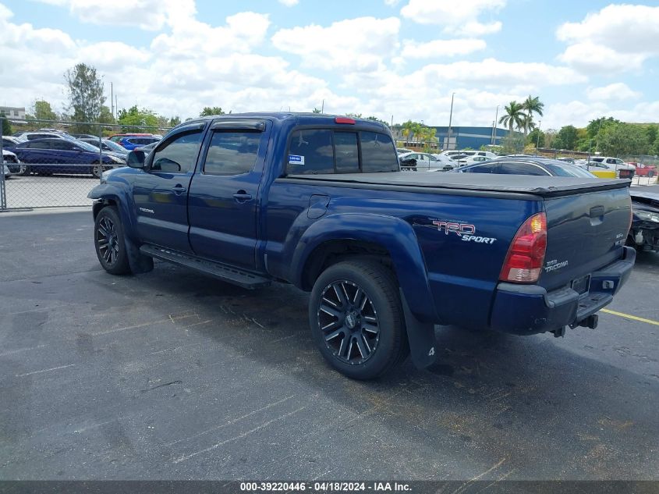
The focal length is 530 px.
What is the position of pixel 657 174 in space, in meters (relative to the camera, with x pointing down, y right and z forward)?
(-4.78, 21.65, 35.16)

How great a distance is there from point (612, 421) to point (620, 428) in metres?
0.08

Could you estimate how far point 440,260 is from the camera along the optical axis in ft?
10.8

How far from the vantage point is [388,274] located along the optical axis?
12.1 feet

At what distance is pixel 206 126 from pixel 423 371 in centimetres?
306

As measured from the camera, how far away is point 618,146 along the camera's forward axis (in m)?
60.2

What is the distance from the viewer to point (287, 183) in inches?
167

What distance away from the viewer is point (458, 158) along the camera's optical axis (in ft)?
120

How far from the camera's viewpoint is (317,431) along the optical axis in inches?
125

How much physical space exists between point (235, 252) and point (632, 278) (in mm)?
5826

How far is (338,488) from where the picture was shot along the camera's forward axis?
8.78 feet

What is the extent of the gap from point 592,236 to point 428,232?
1144 millimetres

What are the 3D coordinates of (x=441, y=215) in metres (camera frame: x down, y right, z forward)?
(-0.19, 0.68, 3.24)

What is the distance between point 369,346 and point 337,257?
0.74 meters

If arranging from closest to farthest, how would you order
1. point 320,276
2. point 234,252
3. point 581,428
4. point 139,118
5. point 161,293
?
point 581,428, point 320,276, point 234,252, point 161,293, point 139,118

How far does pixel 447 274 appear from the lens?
10.7ft

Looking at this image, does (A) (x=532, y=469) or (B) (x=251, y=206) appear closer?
(A) (x=532, y=469)

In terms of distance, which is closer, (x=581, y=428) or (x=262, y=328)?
(x=581, y=428)

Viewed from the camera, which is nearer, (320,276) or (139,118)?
(320,276)

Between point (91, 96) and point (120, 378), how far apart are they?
58.8m

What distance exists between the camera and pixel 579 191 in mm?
3303

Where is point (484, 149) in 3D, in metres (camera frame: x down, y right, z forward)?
(-14.48, 23.05, 79.19)

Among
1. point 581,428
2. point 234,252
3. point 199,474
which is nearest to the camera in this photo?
point 199,474
